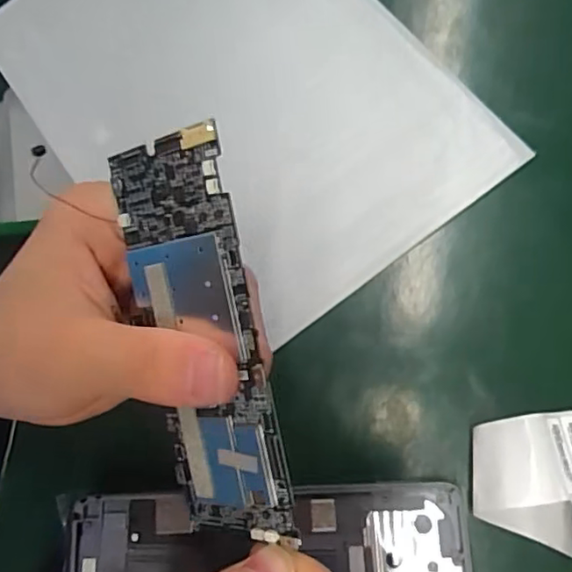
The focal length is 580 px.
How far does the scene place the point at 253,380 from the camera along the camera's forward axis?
167mm

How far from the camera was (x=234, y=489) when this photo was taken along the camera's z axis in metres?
0.178

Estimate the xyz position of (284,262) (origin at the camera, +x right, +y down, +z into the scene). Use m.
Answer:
(-0.001, -0.012, 0.295)

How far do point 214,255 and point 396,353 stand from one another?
0.142 metres

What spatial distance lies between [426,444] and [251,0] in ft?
0.886

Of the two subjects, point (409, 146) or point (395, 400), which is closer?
point (395, 400)

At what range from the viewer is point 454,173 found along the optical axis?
30.1cm

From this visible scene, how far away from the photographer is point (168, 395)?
169 millimetres

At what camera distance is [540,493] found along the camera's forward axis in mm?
232

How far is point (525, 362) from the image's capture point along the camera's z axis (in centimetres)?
27.2

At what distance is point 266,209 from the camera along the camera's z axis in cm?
30.5

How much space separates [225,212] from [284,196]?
14.7 centimetres

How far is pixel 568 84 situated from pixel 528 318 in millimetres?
128

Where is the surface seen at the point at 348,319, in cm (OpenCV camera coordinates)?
(3.1, 1.7, 28.8)

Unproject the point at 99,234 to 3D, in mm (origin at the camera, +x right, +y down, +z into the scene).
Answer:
(-60, -17, 189)

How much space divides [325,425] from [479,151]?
6.33 inches

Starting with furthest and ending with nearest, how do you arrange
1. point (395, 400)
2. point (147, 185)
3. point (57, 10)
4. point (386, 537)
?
point (57, 10), point (395, 400), point (386, 537), point (147, 185)

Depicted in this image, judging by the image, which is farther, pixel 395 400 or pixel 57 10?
pixel 57 10

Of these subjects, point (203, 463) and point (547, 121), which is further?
point (547, 121)

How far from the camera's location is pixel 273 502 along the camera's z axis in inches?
6.74

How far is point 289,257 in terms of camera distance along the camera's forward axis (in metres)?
0.296

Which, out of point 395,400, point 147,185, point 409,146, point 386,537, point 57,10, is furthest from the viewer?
point 57,10

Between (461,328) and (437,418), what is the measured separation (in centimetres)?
4.4
